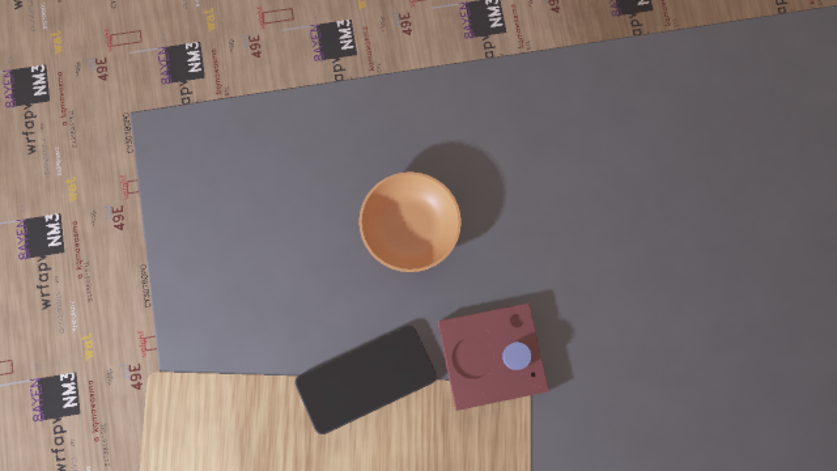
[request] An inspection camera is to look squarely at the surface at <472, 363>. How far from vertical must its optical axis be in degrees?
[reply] 0
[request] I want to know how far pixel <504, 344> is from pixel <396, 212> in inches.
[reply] 8
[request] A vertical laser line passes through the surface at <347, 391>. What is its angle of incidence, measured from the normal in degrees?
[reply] 0
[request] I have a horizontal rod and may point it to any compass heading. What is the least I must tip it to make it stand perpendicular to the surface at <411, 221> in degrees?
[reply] 90
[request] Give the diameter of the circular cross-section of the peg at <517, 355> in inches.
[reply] 1
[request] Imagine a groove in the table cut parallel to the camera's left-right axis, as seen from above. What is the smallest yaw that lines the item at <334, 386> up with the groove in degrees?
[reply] 25
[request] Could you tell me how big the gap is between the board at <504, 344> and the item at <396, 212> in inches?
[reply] 2
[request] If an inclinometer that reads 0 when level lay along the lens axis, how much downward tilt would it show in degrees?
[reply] 79
